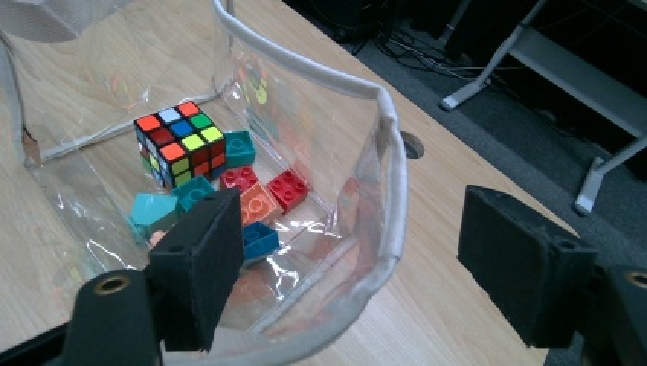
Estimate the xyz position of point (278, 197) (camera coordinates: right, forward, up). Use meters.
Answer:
(-0.043, 0.321, -0.014)

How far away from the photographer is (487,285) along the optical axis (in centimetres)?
8.5

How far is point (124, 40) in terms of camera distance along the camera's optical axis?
16.41 inches

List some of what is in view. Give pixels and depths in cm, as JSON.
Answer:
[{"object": "puzzle cube", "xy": [182, 142], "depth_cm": 27.9}]

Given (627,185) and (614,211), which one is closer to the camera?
(614,211)

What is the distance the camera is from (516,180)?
1505mm

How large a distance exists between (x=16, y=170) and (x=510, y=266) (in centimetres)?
37.4

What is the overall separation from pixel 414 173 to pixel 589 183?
1.65 meters

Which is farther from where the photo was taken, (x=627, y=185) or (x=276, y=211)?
(x=627, y=185)

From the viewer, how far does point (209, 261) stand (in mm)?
73

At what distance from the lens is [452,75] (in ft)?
6.26

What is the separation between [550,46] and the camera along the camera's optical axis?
5.242 feet

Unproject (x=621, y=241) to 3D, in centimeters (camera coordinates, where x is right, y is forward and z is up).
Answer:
(131.5, 145.3, -25.9)

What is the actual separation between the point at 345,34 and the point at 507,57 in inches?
37.11

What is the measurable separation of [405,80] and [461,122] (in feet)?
1.20

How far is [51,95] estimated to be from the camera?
341 millimetres

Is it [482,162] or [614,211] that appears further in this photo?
[614,211]

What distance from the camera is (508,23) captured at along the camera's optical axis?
1.78 m
